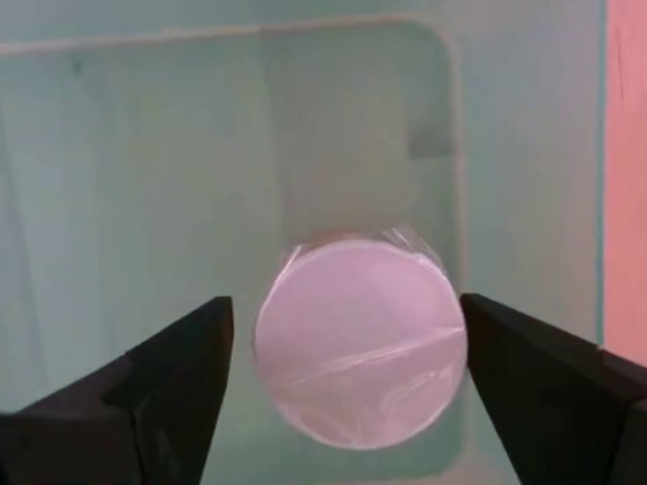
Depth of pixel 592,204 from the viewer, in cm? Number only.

16.4

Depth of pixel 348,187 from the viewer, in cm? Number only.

16.1

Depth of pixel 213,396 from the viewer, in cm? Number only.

8.8

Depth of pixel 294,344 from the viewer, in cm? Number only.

8.7

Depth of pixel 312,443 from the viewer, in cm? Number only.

16.9

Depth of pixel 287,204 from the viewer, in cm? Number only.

16.1

